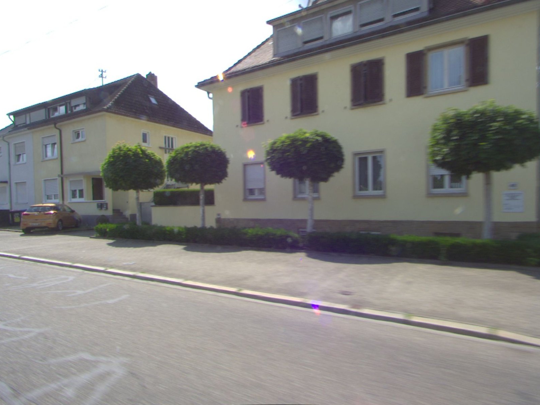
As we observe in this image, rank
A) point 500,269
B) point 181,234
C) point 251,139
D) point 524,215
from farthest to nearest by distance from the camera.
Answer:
point 251,139, point 181,234, point 524,215, point 500,269

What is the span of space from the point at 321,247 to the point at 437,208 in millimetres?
4414

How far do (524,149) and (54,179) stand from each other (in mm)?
26393

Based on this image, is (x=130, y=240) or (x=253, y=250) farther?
(x=130, y=240)

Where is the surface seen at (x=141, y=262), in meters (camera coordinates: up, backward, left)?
(-1.49, -8.65, 3.32)

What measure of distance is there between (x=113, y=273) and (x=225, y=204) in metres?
7.95

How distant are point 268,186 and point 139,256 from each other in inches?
241

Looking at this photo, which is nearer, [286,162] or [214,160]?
[286,162]

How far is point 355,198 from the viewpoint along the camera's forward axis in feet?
39.2

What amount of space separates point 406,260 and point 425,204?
3.67 metres

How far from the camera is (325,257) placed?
28.7 feet

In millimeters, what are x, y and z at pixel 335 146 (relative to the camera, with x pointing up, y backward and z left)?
(1612, -10002, -1993)

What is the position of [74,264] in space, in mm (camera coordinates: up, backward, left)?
(-1558, -8829, 5143)

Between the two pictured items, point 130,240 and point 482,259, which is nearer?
point 482,259

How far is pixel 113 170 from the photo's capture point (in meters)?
13.8

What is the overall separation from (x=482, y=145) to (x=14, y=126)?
1422 inches

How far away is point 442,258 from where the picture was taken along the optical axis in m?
7.39

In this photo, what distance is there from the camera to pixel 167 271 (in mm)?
7483

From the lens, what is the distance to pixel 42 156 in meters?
24.2

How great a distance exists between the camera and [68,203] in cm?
2249

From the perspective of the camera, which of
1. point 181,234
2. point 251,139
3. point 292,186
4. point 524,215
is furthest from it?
point 251,139

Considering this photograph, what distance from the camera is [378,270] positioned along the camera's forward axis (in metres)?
7.01

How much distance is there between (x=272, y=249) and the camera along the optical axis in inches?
389
